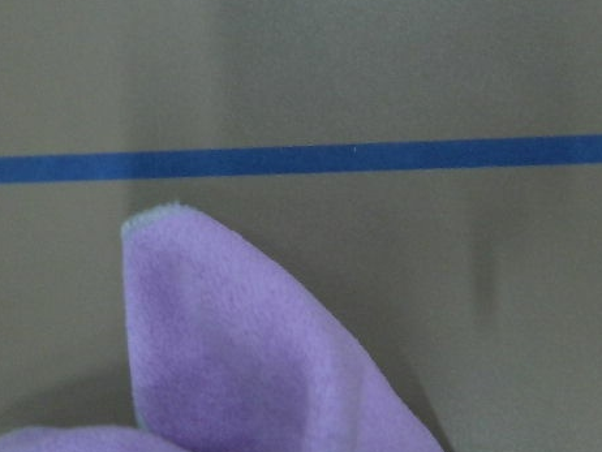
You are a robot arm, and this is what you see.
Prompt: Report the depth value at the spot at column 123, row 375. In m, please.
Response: Its depth is about 0.23 m.

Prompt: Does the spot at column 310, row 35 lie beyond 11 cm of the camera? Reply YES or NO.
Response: YES

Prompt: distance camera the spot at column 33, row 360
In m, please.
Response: Its depth is about 0.24 m.

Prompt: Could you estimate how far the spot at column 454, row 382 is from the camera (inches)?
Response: I'd estimate 9 in.

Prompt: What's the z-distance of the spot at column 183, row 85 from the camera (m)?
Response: I'd estimate 0.22 m.

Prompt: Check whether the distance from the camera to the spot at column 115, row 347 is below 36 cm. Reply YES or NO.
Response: YES

